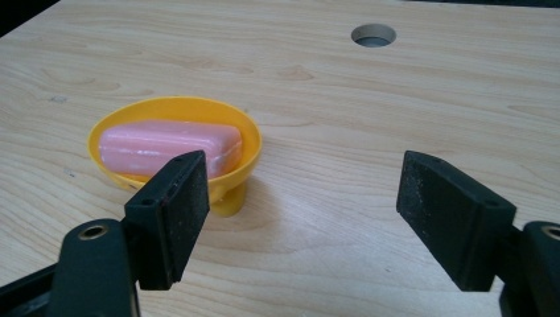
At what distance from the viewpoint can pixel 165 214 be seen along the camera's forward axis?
0.069 meters

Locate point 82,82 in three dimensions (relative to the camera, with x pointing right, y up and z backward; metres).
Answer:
(-0.236, 0.091, -0.341)

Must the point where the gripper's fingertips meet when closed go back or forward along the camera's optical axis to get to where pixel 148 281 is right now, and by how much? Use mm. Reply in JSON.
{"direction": "back", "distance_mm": 42}

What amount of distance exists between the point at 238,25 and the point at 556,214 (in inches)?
14.54

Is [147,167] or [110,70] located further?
[110,70]

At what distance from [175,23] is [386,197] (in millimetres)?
370

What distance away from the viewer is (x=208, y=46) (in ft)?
1.166

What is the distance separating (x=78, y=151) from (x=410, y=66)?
335 mm

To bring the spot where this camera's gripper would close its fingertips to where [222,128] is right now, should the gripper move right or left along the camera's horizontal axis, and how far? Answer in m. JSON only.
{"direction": "left", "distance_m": 0.047}

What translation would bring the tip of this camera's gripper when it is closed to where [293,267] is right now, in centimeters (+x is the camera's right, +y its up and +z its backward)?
(0.0, -6.4, -7.3)

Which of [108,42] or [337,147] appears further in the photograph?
[108,42]

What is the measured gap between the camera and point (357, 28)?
1.124ft

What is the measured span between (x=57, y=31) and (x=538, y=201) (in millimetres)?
606

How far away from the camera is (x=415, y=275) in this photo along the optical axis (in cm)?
17.4

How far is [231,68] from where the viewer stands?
1.057 feet

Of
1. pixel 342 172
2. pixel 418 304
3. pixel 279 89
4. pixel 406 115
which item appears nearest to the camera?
pixel 418 304

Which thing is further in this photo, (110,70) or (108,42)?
(108,42)

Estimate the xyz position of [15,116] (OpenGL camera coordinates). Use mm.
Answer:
(-294, 46, -317)

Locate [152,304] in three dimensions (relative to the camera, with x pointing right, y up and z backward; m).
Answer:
(-0.081, -0.093, -0.181)

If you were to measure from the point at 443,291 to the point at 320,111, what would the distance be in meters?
0.167

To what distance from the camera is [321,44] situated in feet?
1.082

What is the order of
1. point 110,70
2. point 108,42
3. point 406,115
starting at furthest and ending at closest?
1. point 108,42
2. point 110,70
3. point 406,115

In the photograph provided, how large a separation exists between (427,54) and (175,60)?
0.935 feet

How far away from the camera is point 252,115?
27.3 centimetres

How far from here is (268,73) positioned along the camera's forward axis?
1.013ft

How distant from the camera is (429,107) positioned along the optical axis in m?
0.253

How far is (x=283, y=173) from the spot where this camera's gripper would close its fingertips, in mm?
117
